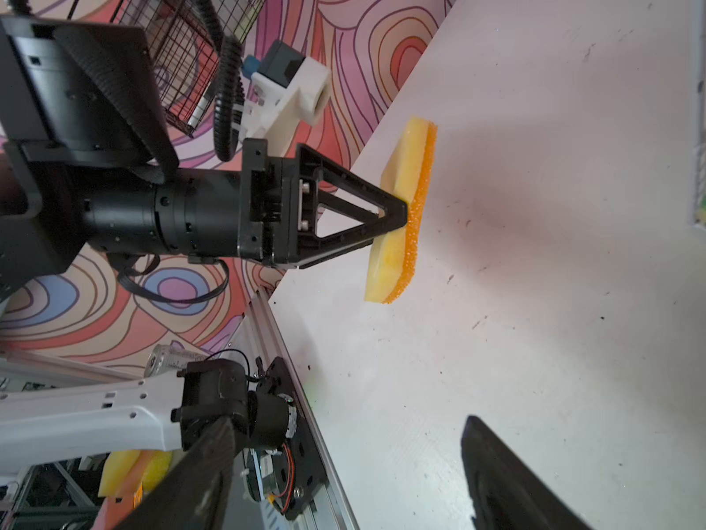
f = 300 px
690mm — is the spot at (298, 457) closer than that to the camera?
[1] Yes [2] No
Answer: [1] Yes
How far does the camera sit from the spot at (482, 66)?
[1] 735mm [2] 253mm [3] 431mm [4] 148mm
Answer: [3] 431mm
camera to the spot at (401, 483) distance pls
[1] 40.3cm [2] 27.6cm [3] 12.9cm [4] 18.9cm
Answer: [2] 27.6cm
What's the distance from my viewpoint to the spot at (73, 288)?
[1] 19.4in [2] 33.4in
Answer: [1] 19.4in
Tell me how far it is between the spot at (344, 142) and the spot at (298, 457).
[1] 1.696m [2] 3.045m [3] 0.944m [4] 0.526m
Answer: [4] 0.526m
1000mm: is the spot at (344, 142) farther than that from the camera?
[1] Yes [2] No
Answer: [2] No
